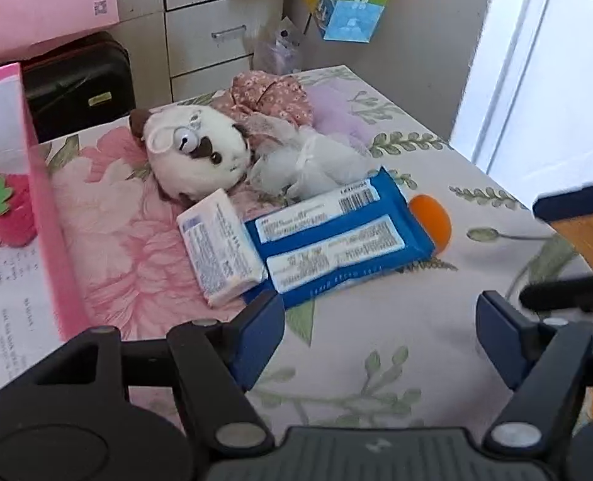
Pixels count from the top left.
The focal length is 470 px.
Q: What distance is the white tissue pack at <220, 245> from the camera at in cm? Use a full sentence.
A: From the viewpoint of this photo, the white tissue pack at <220, 245> is 31.1 cm away.
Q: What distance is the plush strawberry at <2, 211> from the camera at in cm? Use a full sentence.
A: From the viewpoint of this photo, the plush strawberry at <2, 211> is 30.7 cm away.
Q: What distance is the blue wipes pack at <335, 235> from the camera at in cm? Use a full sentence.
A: From the viewpoint of this photo, the blue wipes pack at <335, 235> is 32.5 cm away.
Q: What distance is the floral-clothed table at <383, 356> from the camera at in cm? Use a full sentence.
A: From the viewpoint of this photo, the floral-clothed table at <383, 356> is 29.2 cm away.
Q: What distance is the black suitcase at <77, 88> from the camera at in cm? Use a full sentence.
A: From the viewpoint of this photo, the black suitcase at <77, 88> is 77.8 cm away.
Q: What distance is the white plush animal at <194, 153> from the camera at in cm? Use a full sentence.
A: From the viewpoint of this photo, the white plush animal at <194, 153> is 33.3 cm away.
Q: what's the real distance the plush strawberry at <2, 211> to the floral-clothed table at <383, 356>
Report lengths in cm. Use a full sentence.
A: The plush strawberry at <2, 211> and the floral-clothed table at <383, 356> are 29.4 cm apart.
